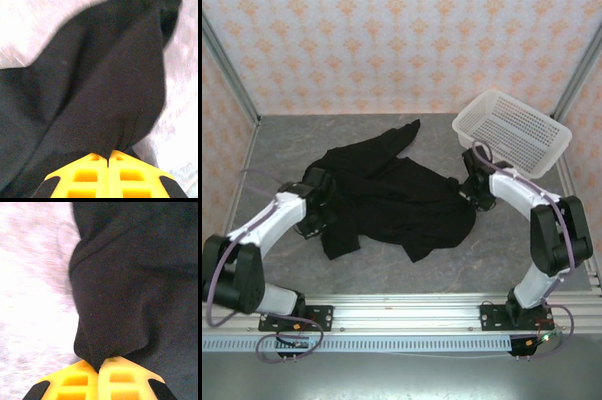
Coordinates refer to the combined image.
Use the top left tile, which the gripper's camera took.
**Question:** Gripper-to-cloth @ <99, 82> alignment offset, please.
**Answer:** 0.7 centimeters to the left, 3.2 centimeters up

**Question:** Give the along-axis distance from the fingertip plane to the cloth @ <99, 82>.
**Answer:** 3.9 centimeters

